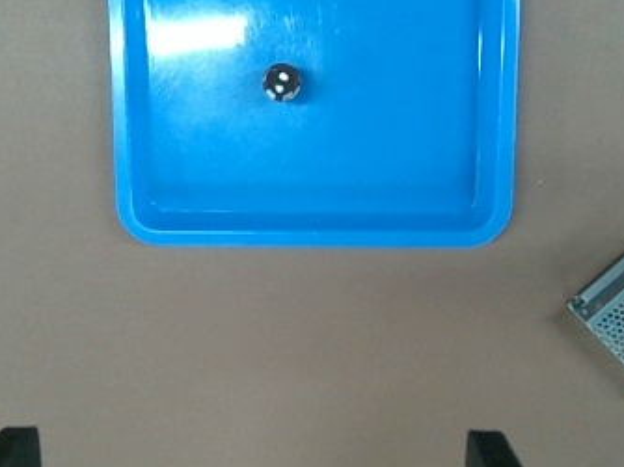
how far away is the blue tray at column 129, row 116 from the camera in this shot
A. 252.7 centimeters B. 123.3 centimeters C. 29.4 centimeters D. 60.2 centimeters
D

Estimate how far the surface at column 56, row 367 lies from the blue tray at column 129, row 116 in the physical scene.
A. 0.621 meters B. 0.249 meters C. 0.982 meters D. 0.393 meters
B

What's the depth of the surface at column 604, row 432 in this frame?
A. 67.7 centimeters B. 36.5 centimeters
A

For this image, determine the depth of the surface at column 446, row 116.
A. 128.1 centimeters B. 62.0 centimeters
B

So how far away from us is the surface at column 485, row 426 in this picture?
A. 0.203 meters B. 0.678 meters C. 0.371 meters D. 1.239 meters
B

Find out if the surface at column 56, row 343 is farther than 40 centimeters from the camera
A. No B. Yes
B

